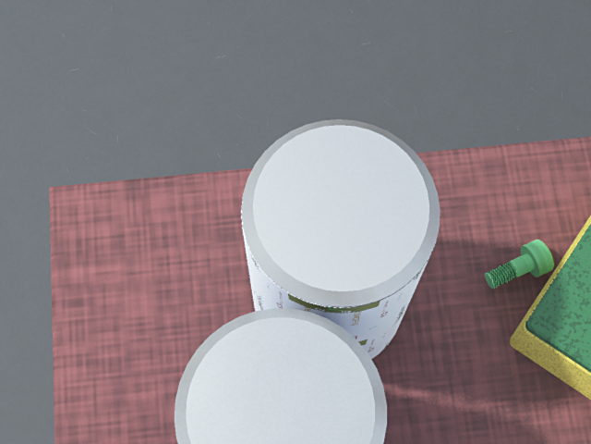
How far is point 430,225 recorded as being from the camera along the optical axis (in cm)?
32.3

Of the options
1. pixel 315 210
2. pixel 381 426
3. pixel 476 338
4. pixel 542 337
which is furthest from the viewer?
pixel 476 338

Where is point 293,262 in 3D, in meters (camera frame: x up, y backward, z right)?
(-0.013, -0.317, -0.001)

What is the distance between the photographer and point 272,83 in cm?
132.3

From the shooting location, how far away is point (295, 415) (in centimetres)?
30.1

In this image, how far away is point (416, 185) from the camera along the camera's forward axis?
12.83 inches

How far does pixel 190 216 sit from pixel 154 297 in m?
0.04

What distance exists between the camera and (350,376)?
12.02 inches

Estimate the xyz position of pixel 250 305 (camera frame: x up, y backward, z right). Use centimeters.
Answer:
(-3.7, -43.8, -2.0)

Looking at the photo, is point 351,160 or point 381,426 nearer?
point 381,426

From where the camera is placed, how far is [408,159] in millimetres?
329

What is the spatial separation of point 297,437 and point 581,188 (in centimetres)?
22.1

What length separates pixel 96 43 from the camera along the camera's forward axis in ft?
4.40

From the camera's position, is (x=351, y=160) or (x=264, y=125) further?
(x=264, y=125)

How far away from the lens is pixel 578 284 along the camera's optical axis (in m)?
0.40

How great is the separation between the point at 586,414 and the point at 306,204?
180mm

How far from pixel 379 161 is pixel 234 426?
3.90 inches
